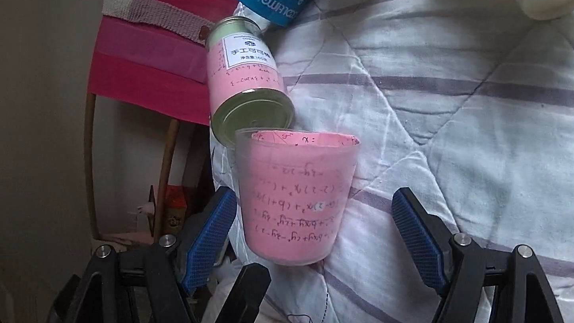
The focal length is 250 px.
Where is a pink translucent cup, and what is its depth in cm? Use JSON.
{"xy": [294, 177], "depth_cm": 10.6}
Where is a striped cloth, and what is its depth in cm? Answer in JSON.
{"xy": [504, 115], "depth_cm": 8.4}
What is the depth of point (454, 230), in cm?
9.2
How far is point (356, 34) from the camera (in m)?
0.161
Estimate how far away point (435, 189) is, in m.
0.104
